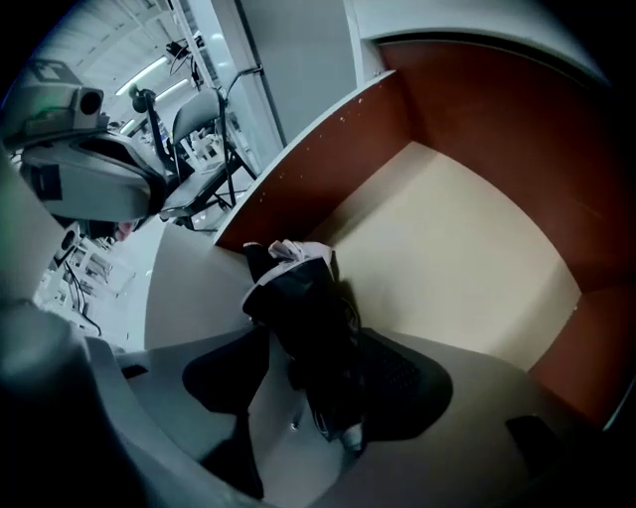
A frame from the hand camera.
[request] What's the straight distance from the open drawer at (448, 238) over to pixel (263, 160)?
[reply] The distance is about 63.5 cm.
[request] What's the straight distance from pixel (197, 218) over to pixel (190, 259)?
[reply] The distance is about 137.8 cm.
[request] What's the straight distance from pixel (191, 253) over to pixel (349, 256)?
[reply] The distance is about 16.7 cm.
